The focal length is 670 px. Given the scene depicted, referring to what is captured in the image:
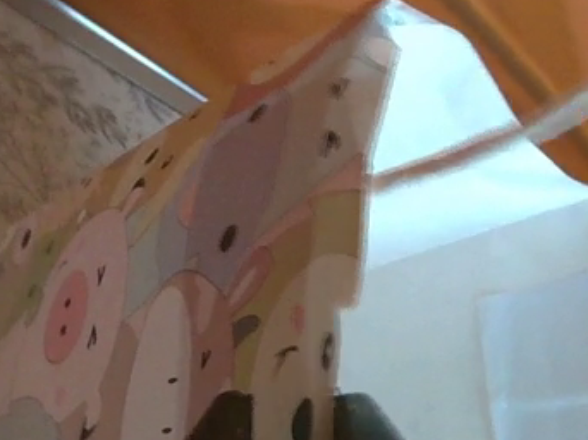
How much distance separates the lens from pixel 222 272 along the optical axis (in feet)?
0.45

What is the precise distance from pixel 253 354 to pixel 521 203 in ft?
0.46

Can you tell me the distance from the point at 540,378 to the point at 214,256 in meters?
0.12

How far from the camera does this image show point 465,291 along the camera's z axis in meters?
0.23

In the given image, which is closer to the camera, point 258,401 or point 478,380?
point 258,401

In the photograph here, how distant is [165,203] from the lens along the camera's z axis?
0.18 meters

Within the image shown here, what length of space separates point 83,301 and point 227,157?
0.06 metres

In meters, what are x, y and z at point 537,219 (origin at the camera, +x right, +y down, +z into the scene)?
(0.081, 0.000, 0.225)

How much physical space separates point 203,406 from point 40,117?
30.7cm

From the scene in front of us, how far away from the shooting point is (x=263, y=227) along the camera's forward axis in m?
0.13

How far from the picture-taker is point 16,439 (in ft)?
0.59

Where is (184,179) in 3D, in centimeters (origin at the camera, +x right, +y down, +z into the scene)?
(-2.9, -1.1, 17.7)

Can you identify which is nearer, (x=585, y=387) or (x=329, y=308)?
(x=329, y=308)

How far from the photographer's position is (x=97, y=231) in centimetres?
20.5

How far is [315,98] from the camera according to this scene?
14.4 cm

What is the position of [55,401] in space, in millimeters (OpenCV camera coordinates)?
(-61, 47, 173)

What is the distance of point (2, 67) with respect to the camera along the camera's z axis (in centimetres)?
37.4

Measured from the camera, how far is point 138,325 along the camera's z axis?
0.518 ft

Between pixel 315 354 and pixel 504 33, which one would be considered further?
pixel 504 33

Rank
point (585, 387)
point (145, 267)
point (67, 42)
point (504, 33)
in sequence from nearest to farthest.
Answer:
point (145, 267)
point (585, 387)
point (67, 42)
point (504, 33)

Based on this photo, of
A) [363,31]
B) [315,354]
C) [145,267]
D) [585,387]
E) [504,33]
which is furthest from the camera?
[504,33]

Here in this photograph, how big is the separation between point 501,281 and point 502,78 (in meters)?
0.33

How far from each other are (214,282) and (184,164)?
0.06 m
